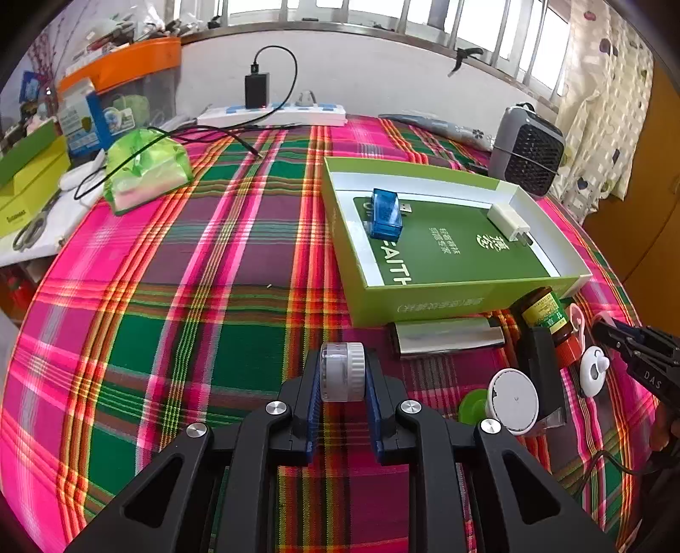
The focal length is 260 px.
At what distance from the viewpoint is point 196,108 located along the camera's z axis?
0.468 m

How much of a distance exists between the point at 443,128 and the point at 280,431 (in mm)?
551

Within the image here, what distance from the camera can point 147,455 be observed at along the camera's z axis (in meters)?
0.083

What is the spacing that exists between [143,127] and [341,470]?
2.057ft

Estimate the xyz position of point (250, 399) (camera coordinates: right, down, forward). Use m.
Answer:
(-0.043, 0.053, 0.114)

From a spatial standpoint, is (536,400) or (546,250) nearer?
(536,400)

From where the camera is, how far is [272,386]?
0.119 metres

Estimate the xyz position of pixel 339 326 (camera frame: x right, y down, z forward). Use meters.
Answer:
(0.000, 0.021, 0.144)

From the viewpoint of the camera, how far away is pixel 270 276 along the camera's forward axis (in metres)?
0.161

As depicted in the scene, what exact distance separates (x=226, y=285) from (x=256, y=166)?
16.5 centimetres

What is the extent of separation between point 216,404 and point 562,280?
24.8 centimetres

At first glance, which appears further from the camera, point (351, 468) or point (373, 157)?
point (373, 157)

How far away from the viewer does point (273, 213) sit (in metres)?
0.203

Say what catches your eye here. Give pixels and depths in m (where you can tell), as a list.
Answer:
- blue USB gadget (386, 213): 0.190 m
- small white-and-clear round case (342, 370)
- open green box (425, 298): 0.129 m
- white charger (509, 221): 0.215 m

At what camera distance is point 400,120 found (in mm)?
449

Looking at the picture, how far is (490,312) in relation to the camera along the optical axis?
16.3cm

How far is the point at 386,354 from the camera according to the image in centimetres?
13.7

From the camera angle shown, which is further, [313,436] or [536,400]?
[536,400]
